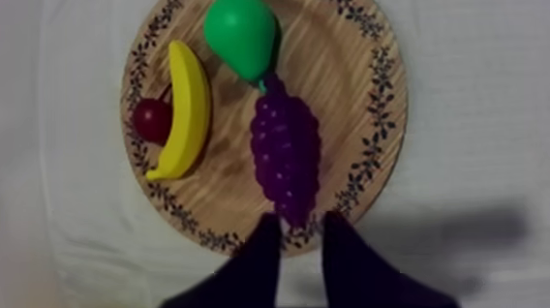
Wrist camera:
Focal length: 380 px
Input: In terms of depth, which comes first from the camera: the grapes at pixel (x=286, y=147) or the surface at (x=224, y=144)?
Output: The grapes at pixel (x=286, y=147)
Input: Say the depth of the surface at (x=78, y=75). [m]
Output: 0.482 meters
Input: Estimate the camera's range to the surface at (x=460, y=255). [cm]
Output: 31.0 centimeters
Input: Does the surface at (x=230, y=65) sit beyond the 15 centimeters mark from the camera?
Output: Yes
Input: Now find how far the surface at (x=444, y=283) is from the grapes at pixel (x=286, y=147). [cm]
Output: 20.0 centimeters
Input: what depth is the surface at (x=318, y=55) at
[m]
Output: 0.349 meters
